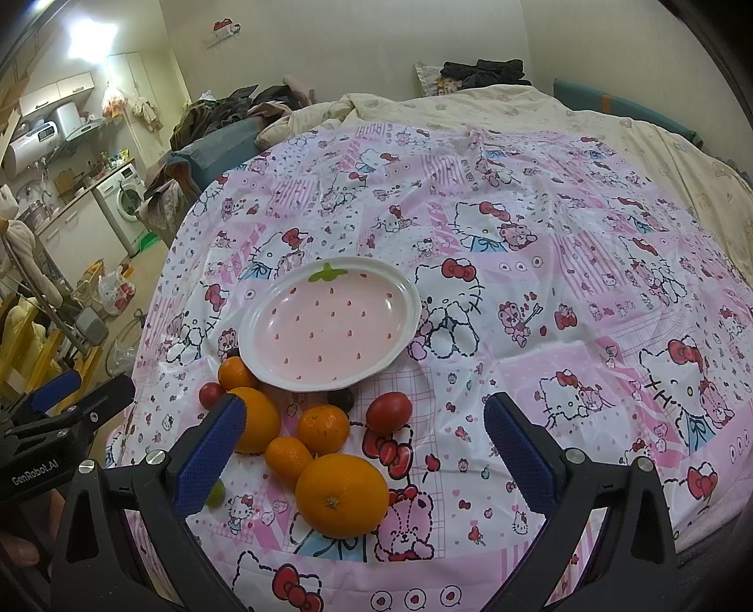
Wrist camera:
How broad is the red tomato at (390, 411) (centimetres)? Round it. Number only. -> 4
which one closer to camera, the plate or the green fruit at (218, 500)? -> green fruit
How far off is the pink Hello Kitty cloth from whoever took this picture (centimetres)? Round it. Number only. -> 27
